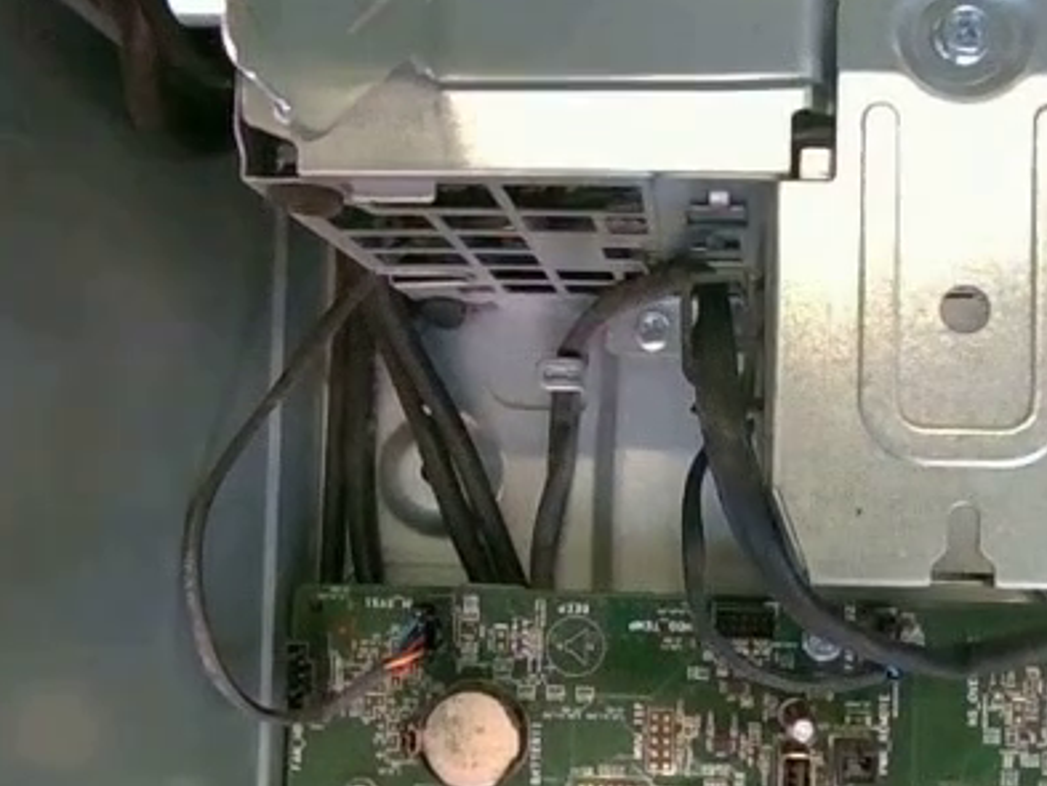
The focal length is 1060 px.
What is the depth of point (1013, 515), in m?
0.13
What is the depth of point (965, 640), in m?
0.21
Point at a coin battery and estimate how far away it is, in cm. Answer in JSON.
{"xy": [472, 734], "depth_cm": 21.3}
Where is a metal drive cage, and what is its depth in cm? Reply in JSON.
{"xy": [949, 265], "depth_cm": 13.6}
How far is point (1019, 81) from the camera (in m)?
0.14
